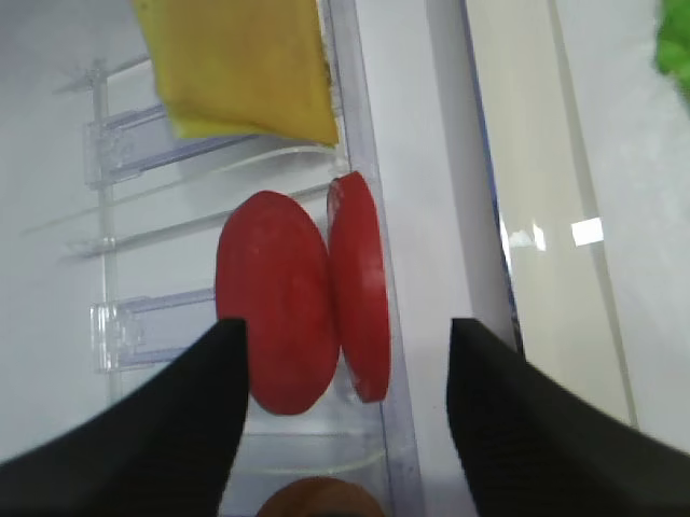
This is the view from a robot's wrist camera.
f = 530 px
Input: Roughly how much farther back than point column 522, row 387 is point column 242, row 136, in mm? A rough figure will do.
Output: 196 millimetres
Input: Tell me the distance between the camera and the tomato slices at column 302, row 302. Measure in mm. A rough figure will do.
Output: 210 millimetres
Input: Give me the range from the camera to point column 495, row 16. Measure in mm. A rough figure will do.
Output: 227 millimetres
